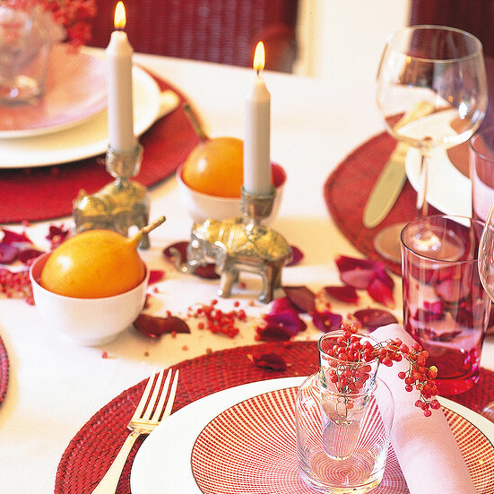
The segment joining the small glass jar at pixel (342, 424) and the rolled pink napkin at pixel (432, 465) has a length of 7.6cm.
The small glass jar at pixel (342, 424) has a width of 6.4cm.
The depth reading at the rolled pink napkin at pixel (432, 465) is 98.5cm.
